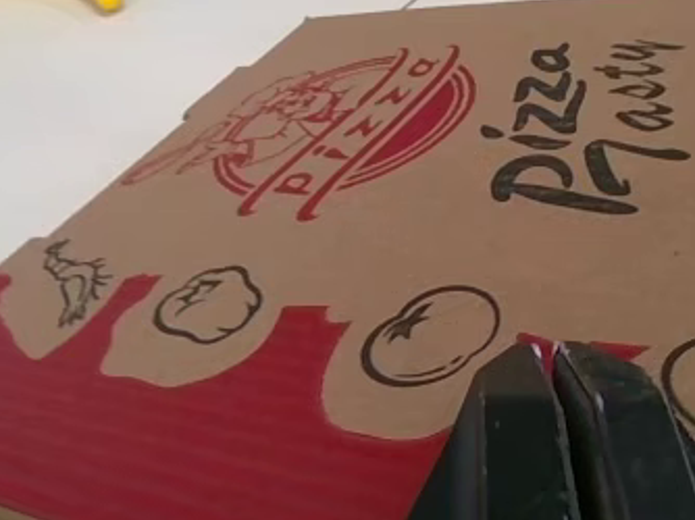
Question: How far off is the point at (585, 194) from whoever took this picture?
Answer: 0.150 metres

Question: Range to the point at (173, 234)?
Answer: 0.188 metres

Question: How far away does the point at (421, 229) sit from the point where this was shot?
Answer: 0.158 metres

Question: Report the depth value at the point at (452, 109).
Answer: 0.195 metres

